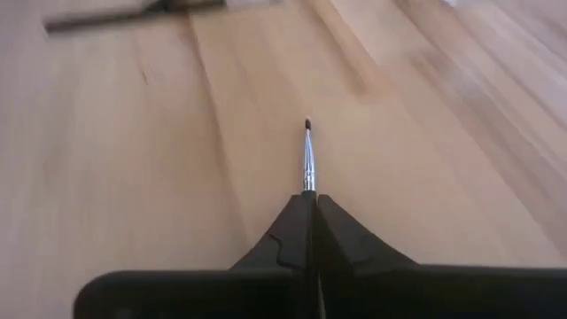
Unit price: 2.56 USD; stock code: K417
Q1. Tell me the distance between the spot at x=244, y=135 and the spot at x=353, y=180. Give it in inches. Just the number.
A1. 2.2

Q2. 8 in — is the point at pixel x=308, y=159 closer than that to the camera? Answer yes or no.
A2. yes

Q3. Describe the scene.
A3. A black gripper reaches in from the bottom of the view over a wooden surface with light and darker strips. A thin brush with a silver metal part and a dark tip sticks out from between its jaws. A blurry dark, elongated object lies near the top left.

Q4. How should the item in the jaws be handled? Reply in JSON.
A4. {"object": "thin brush", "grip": "gentle but firm, on the handle", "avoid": "pressing or bending the fine tip"}

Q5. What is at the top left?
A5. It is a blurry, long dark object with a greyish section, too out of focus to identify for sure.

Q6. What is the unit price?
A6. 2.56 USD

